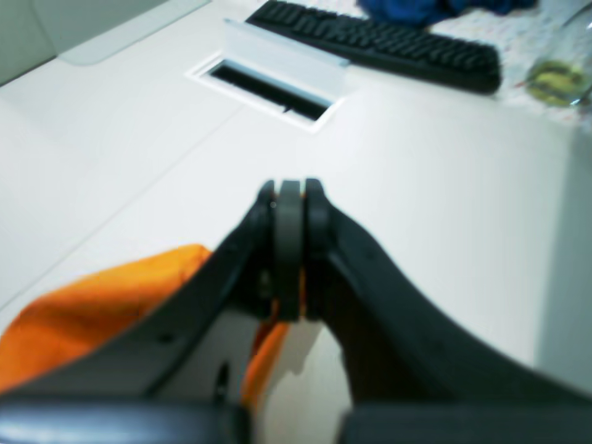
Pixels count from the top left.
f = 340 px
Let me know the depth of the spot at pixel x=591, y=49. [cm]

47.3cm.

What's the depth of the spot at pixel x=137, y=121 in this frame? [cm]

43.7cm.

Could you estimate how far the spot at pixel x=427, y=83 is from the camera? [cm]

51.8cm.

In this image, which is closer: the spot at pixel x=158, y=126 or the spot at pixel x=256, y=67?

The spot at pixel x=158, y=126.

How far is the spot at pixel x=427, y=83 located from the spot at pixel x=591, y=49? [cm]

22.7cm.

